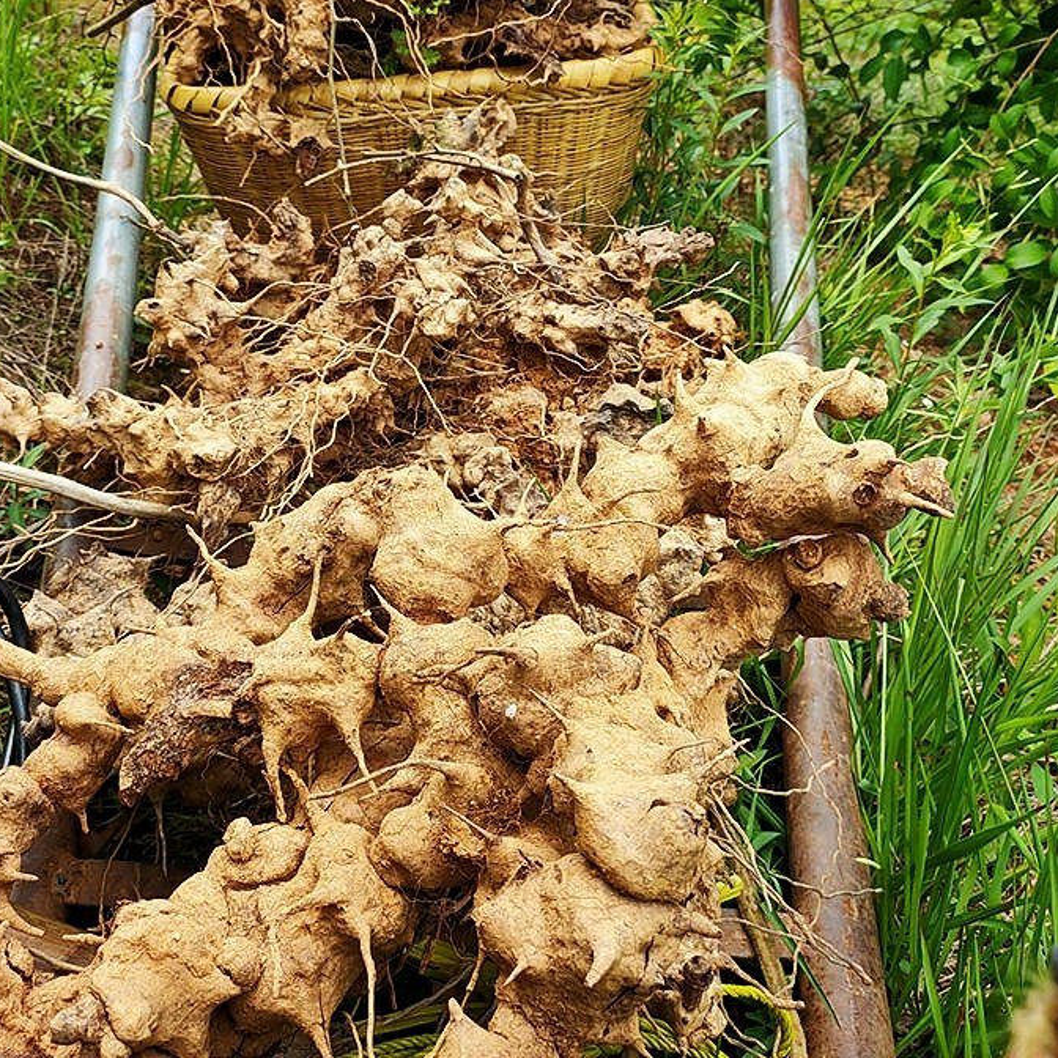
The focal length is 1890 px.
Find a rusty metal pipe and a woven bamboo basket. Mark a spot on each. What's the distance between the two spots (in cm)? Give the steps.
Rusty metal pipe: pixel (101, 340), depth ≈ 165.0 cm
Woven bamboo basket: pixel (405, 109), depth ≈ 166.4 cm
Offset in the image plane ≈ 33.5 cm
Depth offset = 166.4 - 165.0 = 1.4 cm
Straight-line distance = sqrt(offset in the image plane^2 + depth offset^2) = sqrt(33.5^2 + 1.4^2) = 33.5 cm
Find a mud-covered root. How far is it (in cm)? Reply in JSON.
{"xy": [7, 821], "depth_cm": 121.3}
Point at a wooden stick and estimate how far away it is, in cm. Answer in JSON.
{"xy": [46, 166], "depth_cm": 153.3}
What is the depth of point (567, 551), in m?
1.232
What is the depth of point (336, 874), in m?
1.155
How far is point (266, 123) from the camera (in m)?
1.642
